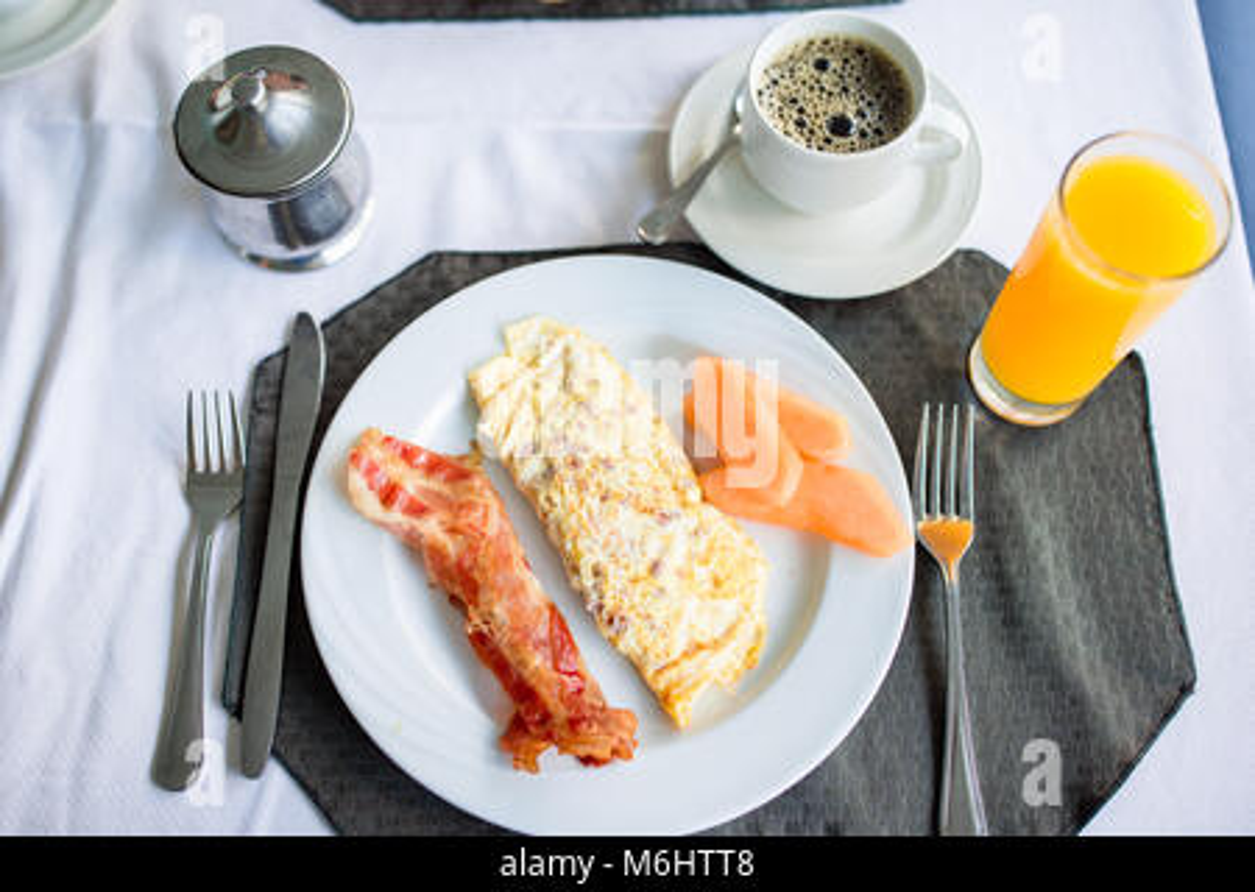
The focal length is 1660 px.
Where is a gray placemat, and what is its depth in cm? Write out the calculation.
Pixel: (1019, 589)
Edge pixels: (241, 572), (1178, 606)
Size in the image = sqrt((1178 - 241)^2 + (606 - 572)^2) = 938 px
Physical size: about 42.2 cm
Depth = focal length * physical size / size in the image = 1660 * 42.2 / 938 = 74.7 cm
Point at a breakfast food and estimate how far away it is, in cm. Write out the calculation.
Pixel: (623, 511)
Edge pixels: (508, 327), (732, 684)
Size in the image = sqrt((732 - 508)^2 + (684 - 327)^2) = 421 px
Physical size: about 18.8 cm
Depth = focal length * physical size / size in the image = 1660 * 18.8 / 421 = 74.1 cm
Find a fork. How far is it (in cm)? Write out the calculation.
Pixel: (949, 550)
Edge pixels: (938, 405), (960, 834)
Size in the image = sqrt((960 - 938)^2 + (834 - 405)^2) = 430 px
Physical size: about 19.3 cm
Depth = focal length * physical size / size in the image = 1660 * 19.3 / 430 = 74.5 cm
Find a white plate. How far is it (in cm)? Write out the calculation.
Pixel: (430, 642)
Edge pixels: (347, 397), (838, 742)
Size in the image = sqrt((838 - 347)^2 + (742 - 397)^2) = 600 px
Physical size: about 26.1 cm
Depth = focal length * physical size / size in the image = 1660 * 26.1 / 600 = 72.2 cm
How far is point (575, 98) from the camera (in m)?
0.843
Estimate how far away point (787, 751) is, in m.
0.697
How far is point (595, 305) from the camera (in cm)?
77.4
